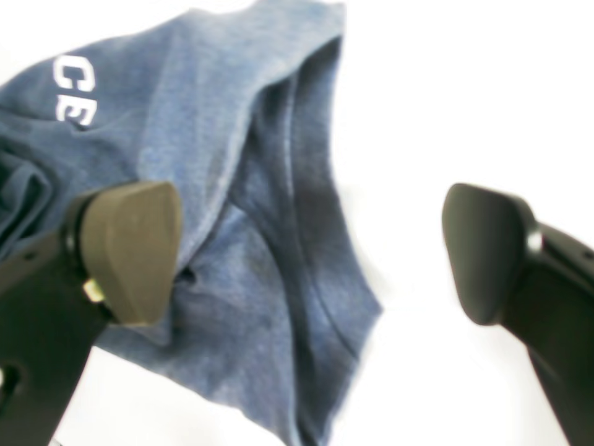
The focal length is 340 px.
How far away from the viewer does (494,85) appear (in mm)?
107

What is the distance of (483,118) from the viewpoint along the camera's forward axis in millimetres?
109

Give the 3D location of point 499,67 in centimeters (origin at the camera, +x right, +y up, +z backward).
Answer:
(6.5, 5.0, -10.7)

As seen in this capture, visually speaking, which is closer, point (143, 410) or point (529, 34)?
point (529, 34)

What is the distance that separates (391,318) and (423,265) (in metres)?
0.02

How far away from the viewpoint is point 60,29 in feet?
0.83

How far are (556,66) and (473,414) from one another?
114 millimetres

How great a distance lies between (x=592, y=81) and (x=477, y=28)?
0.125ft

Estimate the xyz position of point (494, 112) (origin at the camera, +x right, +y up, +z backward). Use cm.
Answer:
(6.4, 3.6, -10.8)

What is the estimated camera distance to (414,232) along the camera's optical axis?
0.12 meters

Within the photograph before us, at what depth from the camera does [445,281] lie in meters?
0.12

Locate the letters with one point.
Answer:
(88, 83)

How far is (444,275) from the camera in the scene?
11.7 cm

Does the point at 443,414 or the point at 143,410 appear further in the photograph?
the point at 143,410

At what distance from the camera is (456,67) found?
0.11 meters

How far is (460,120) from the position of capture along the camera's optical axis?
0.11 meters

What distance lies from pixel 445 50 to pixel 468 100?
0.064 feet
